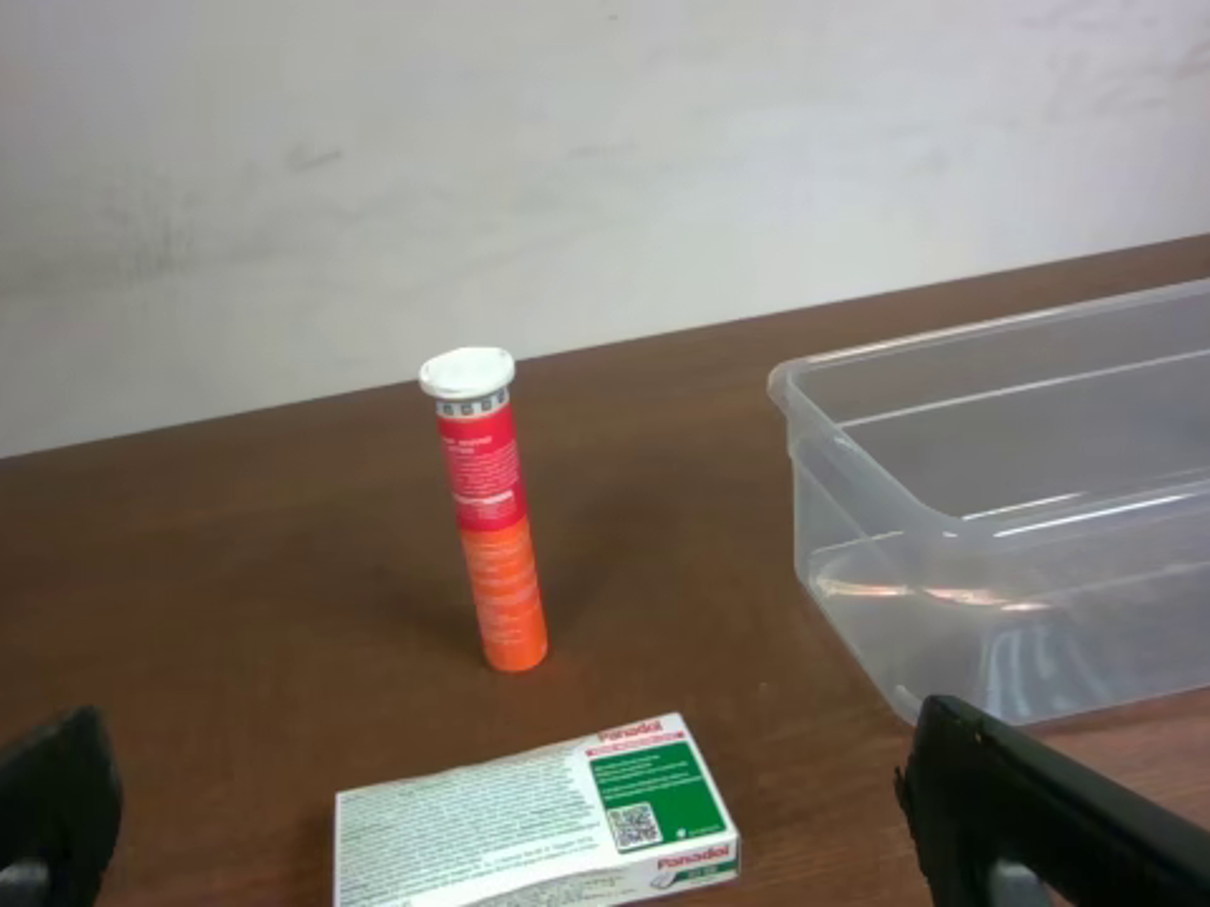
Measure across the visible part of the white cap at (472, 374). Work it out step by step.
Real size ≈ 3.3 cm
Opposite edges: (419, 374), (512, 374)
Apparent size = 512 - 419 = 93 px
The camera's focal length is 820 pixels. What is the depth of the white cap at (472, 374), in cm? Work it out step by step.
Distance from the camera = focal length * real size / apparent size = 820 * 3.3 / 93 = 29.1 cm
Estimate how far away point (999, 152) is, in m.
0.62
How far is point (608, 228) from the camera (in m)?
0.60
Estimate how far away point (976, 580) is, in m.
0.24
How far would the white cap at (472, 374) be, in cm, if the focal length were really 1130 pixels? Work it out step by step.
Distance from the camera = focal length * real size / apparent size = 1130 * 3.3 / 93 = 40.1 cm
